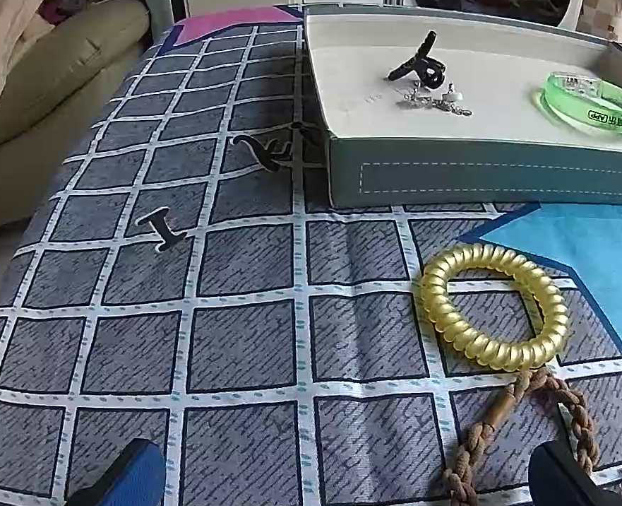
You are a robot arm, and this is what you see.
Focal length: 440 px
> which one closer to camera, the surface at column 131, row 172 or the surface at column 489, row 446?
The surface at column 489, row 446
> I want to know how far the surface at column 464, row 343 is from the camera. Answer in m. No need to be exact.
0.13 m
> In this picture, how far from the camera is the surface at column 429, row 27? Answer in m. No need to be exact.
0.32 m
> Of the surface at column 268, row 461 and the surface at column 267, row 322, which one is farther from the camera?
The surface at column 267, row 322
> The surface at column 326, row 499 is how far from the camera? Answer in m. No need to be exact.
0.11 m
